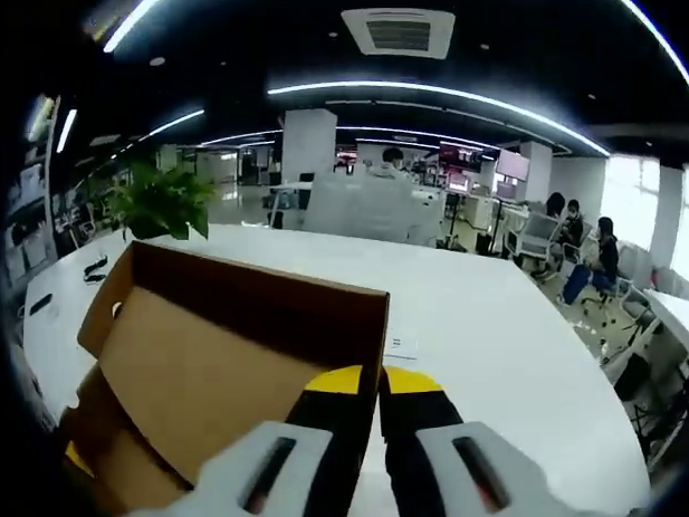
Input: the camera and the point at (509, 235) more than 1 m apart? (Y/N)
Output: Y
Input: From where this photo was taken, how far away is the long white table at (491, 336)?
Output: approx. 0.387 m
Input: What depth does the camera see the point at (417, 275) at?
Output: approx. 0.646 m
Input: Please compute the straight-line distance between the point at (328, 225) and the long white table at (491, 336).
Output: approx. 0.789 m
Input: Who is nearer to the camera, the point at (497, 262) or the point at (558, 259)?
Output: the point at (497, 262)
Input: What's the distance between the point at (309, 122) and the point at (398, 266)?
Output: approx. 5.422 m
Input: How much distance lies between the point at (417, 275) and the point at (558, 259), point to point?
Output: approx. 3.087 m
